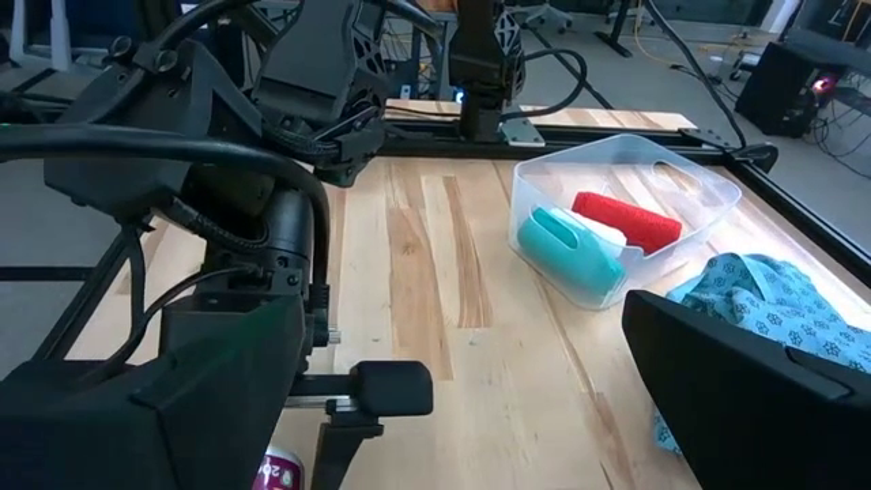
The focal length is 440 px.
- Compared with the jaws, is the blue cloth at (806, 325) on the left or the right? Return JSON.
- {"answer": "right"}
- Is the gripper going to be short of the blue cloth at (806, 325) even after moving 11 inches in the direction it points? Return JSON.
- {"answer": false}
